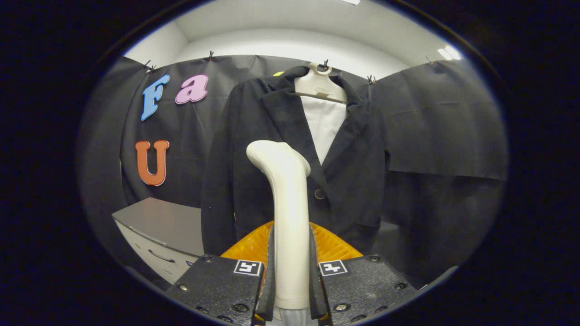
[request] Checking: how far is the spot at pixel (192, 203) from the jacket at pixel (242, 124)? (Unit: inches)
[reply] 26.0 inches
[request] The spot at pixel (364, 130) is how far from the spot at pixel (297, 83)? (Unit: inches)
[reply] 8.0 inches
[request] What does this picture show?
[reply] A gripper holds a pale, curved handle-like object in front of a dark jacket on a hanger, with colorful letters on a black cloth backdrop and a cabinet to the left.
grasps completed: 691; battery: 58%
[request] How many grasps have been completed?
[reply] 691 grasps.
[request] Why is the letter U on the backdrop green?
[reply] The letter U isn't green; it's orange.
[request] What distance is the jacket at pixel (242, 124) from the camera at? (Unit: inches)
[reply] 9.6 inches
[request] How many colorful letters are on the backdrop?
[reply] Three letters.
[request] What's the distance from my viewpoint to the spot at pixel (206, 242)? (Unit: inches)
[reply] 8.0 inches
